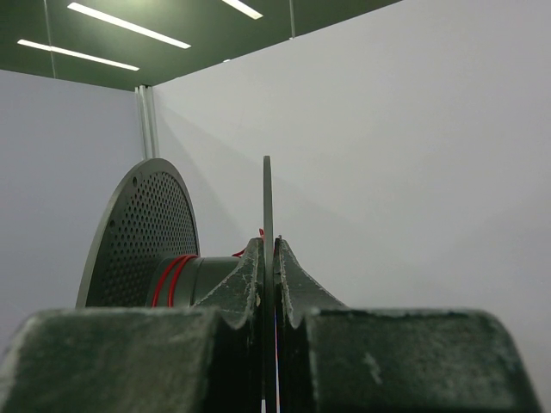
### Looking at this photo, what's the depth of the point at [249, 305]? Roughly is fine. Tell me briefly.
Looks like 8 cm.

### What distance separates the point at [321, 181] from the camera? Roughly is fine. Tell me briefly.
It's about 64 cm away.

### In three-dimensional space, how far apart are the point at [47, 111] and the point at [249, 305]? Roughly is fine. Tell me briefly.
That's roughly 82 cm.

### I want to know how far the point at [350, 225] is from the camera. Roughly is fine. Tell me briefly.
Looks like 61 cm.

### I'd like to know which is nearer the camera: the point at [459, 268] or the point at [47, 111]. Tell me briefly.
That would be the point at [459, 268].

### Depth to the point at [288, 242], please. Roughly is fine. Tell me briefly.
It's about 69 cm away.

